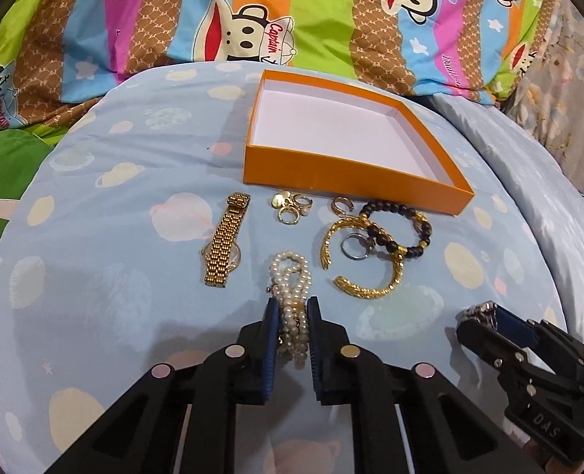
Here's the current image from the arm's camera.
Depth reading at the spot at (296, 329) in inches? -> 4.4 inches
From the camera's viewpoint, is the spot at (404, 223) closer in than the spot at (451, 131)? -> Yes
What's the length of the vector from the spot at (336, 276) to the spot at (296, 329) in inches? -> 1.8 inches
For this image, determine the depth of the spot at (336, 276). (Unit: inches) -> 5.7 inches
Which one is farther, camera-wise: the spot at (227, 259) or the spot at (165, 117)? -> The spot at (165, 117)
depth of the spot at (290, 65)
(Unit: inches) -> 16.0 inches
